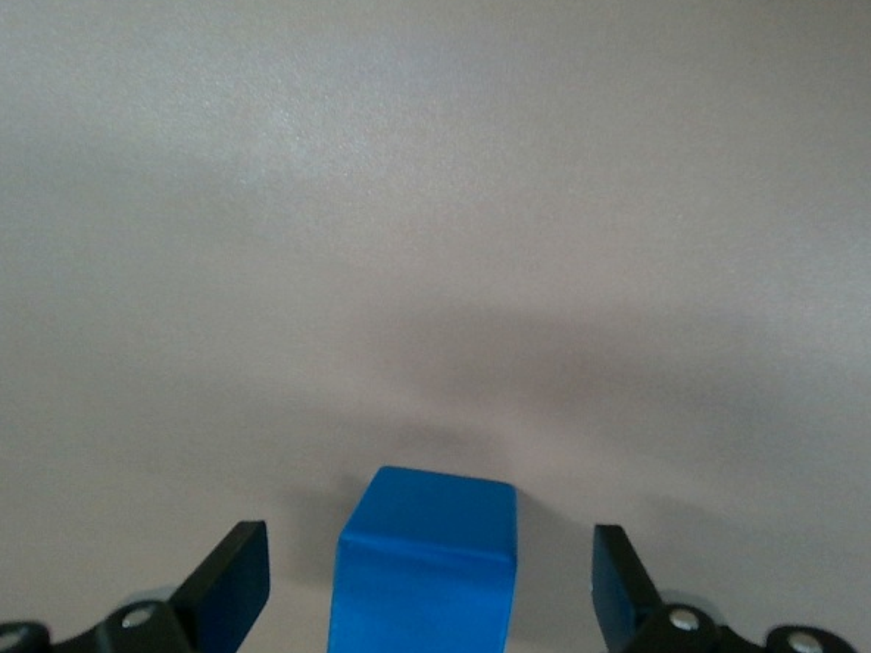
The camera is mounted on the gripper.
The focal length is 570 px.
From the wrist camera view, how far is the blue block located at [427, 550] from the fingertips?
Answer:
0.015m.
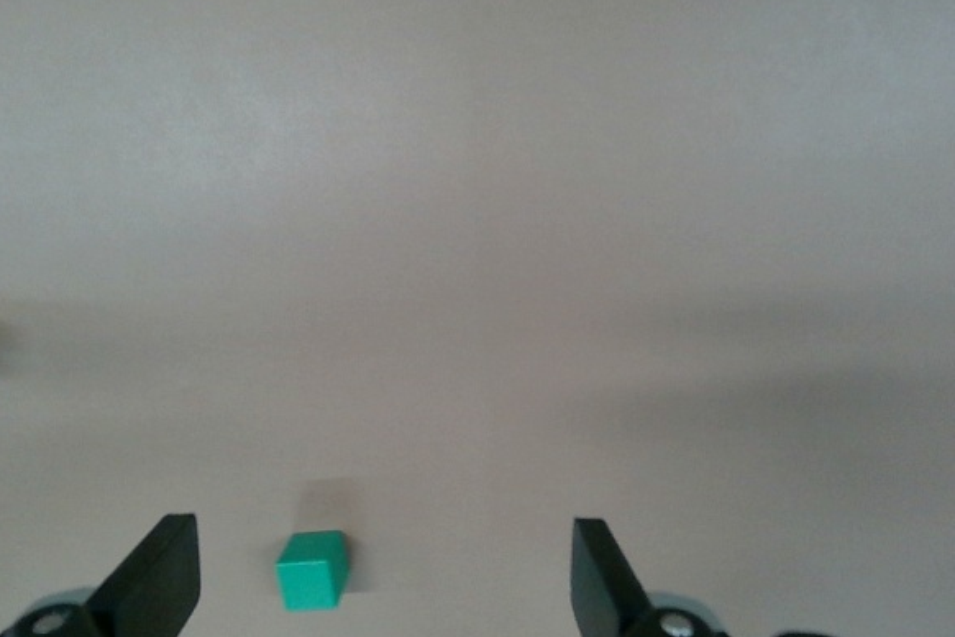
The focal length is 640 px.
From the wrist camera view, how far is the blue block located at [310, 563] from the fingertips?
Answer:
0.427m.
